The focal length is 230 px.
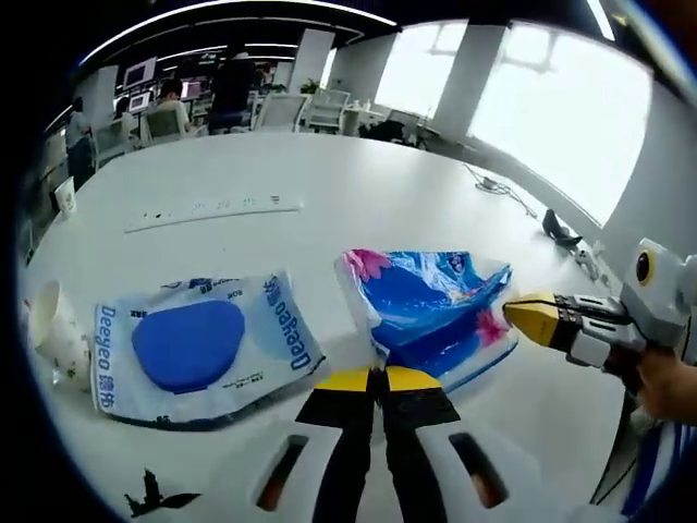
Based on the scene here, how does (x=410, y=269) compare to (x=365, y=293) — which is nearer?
(x=365, y=293)

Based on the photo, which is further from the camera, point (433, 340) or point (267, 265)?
point (267, 265)

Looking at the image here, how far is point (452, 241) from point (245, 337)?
1.090ft

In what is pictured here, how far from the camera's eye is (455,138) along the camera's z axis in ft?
7.400

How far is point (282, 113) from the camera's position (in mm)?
1525

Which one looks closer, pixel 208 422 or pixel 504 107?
pixel 208 422

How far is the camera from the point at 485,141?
194.6 cm

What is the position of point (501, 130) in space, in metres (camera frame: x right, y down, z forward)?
(1.333, -1.399, 1.750)

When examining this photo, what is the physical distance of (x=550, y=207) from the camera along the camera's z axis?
4.830 ft

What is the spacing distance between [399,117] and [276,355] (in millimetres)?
2854

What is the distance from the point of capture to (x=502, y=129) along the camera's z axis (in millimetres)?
1732

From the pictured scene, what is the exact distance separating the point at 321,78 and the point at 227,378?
5.734 metres

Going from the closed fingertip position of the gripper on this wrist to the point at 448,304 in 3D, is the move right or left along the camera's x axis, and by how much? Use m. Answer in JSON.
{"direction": "right", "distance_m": 0.053}

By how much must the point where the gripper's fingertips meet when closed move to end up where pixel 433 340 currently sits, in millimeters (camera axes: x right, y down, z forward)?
(39, -9, 1)

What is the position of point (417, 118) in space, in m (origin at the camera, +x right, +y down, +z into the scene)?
(0.542, -1.711, 2.192)

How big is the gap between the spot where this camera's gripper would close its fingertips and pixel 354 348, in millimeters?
64

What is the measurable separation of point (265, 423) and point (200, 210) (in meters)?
0.296

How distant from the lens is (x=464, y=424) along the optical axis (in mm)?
58

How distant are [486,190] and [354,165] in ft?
1.772

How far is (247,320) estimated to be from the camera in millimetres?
165

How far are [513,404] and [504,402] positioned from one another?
0.013 m

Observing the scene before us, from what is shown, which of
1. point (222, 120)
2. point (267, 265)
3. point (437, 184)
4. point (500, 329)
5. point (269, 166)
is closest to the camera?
point (500, 329)

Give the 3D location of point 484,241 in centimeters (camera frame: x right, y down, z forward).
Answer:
(22.1, -5.2, 40.7)

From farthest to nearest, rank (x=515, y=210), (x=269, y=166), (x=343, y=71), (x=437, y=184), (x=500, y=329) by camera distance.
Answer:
(x=343, y=71)
(x=515, y=210)
(x=437, y=184)
(x=269, y=166)
(x=500, y=329)

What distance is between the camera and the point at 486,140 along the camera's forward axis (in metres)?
1.937

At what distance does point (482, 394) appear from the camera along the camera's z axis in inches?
6.83

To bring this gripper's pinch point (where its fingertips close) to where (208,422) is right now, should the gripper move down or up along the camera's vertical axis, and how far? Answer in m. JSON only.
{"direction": "down", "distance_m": 0.056}
